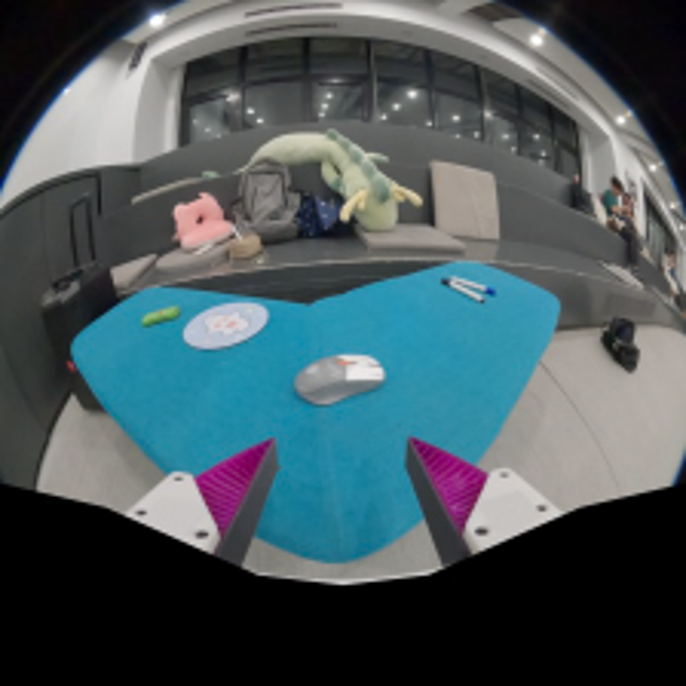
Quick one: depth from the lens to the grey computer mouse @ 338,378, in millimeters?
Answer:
356 millimeters
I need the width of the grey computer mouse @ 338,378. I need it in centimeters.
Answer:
6.0 centimeters
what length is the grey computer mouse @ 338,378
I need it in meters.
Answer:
0.123 meters
